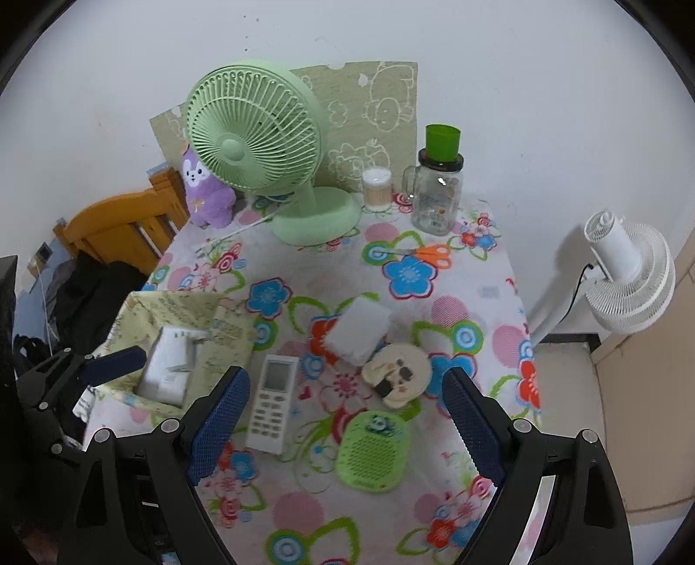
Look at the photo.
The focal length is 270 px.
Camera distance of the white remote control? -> 28.5 cm.
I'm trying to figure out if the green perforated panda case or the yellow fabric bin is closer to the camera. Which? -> The green perforated panda case.
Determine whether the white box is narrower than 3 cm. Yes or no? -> No.
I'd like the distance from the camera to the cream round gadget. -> 30.1 cm.
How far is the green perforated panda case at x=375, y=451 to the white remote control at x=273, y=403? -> 12.7 cm.
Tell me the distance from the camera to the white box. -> 32.0 cm.
